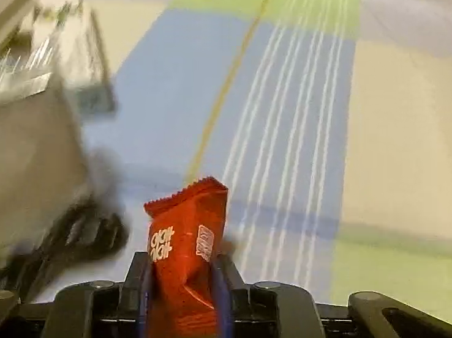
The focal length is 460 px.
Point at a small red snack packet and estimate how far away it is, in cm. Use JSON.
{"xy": [187, 219], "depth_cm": 13.5}
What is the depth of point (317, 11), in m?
0.33
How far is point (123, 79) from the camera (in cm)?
27.3
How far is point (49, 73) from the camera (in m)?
0.17
